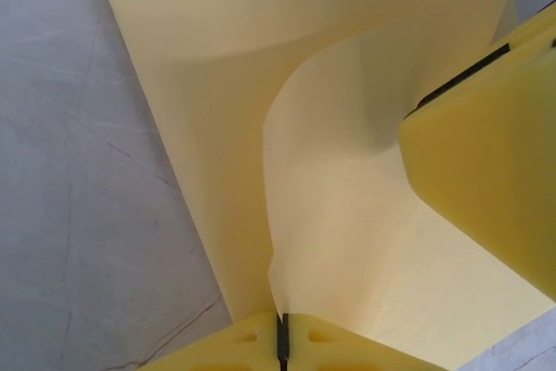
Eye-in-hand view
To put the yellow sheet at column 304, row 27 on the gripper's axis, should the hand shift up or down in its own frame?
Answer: up
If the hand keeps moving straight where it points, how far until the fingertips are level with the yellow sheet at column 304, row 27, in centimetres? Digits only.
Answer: 2.4
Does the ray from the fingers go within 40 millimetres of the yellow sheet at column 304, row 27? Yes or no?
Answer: No
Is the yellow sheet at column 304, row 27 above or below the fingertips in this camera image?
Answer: Above
